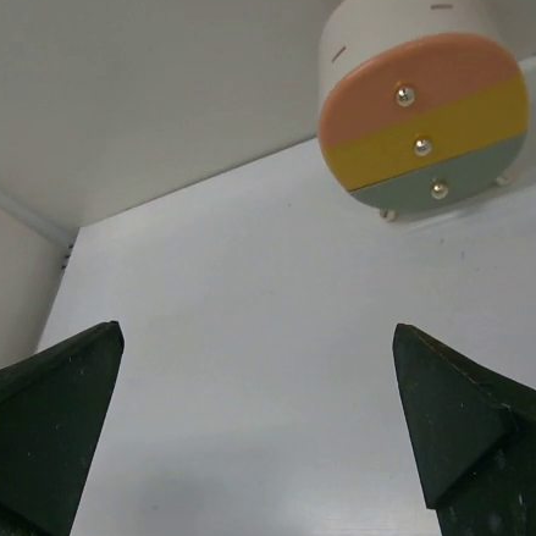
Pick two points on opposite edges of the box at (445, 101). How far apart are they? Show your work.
Actual size: about 21.4 cm
Endpoints: (320, 101), (528, 101)
Size in pixels = 528 - 320 = 208 px
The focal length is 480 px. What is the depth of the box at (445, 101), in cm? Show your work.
Distance = focal length * actual size / size in pixels = 480 * 21.4 / 208 = 49.4 cm
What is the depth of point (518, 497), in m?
0.073
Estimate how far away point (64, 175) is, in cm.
100.5
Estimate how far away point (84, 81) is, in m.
0.806
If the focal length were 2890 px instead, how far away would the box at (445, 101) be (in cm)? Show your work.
Distance = focal length * actual size / size in pixels = 2890 * 21.4 / 208 = 297.3 cm
